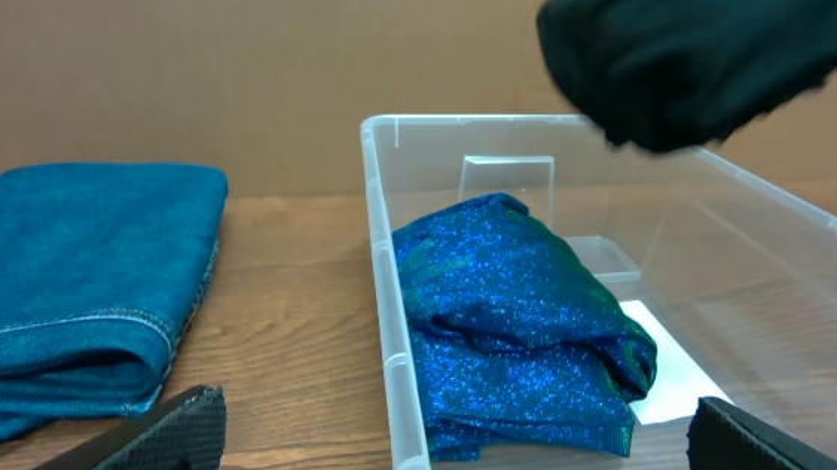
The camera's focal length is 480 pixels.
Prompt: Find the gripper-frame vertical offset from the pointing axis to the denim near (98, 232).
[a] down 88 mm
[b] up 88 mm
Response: [a] down 88 mm

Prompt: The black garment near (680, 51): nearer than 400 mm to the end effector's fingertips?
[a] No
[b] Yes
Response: [b] Yes

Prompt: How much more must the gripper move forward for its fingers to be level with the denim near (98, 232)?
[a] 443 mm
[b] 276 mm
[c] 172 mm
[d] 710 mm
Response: [b] 276 mm

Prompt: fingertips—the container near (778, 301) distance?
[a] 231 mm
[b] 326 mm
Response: [b] 326 mm

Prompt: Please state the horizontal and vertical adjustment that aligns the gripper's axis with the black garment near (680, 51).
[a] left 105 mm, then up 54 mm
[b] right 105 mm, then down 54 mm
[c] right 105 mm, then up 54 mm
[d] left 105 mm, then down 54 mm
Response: [c] right 105 mm, then up 54 mm

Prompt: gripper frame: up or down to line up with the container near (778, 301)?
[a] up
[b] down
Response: [b] down

